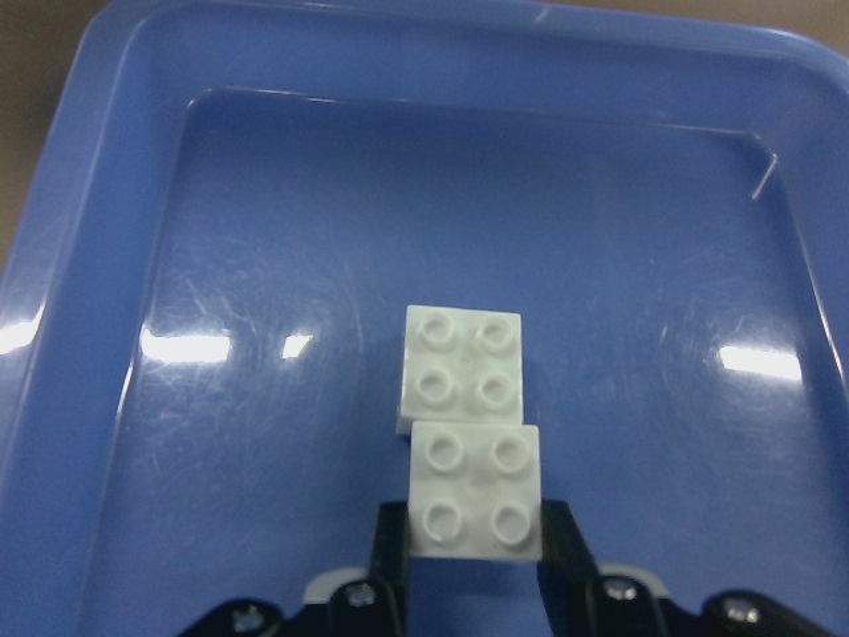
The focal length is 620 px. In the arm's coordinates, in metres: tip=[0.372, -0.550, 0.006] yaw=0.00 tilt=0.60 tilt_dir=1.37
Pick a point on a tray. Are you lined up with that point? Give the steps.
Tray: pixel (93, 397)
Spot straight below the gripper: (472, 540)
Offset right in the image ≈ -0.101 m
Offset up in the image ≈ 0.037 m
Image right, in the arm's axes = (cos(yaw), sin(yaw)) = (cos(0.00), sin(0.00)) = (1.000, 0.000)
Image up, in the arm's axes = (-sin(yaw), cos(yaw)) = (0.000, 1.000)
Move = offset right × image right + offset up × image up = -0.101 × (1.000, 0.000) + 0.037 × (0.000, 1.000) = (-0.101, 0.037) m
Goal = tip + move = (0.372, -0.550) + (-0.101, 0.037) = (0.271, -0.513) m
Length of the move = √((-0.101)² + 0.037²) = 0.108 m
Lined up (within 0.02 m)? 0.108 ≥ 0.02, so no
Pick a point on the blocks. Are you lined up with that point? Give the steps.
Blocks: pixel (467, 431)
Spot straight below the gripper: (472, 540)
Offset right in the image ≈ -0.003 m
Offset up in the image ≈ 0.025 m
Image right, in the arm's axes = (cos(yaw), sin(yaw)) = (cos(0.00), sin(0.00)) = (1.000, 0.000)
Image up, in the arm's axes = (-sin(yaw), cos(yaw)) = (0.000, 1.000)
Move = offset right × image right + offset up × image up = -0.003 × (1.000, 0.000) + 0.025 × (0.000, 1.000) = (-0.003, 0.025) m
Goal = tip + move = (0.372, -0.550) + (-0.003, 0.025) = (0.369, -0.525) m
Length of the move = √((-0.003)² + 0.025²) = 0.025 m
Lined up (within 0.02 m)? 0.025 ≥ 0.02, so no
